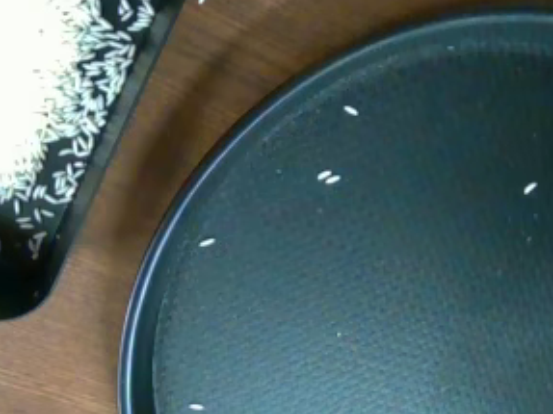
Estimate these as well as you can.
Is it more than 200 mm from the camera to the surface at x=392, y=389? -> Yep
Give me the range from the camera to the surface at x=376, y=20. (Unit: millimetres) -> Approximately 287 mm
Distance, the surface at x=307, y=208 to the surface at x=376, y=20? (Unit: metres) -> Approximately 0.091 m
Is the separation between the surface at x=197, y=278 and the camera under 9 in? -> Nope
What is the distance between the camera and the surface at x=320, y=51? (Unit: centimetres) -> Approximately 28.6 cm
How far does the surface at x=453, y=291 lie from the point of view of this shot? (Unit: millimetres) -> Approximately 323 mm
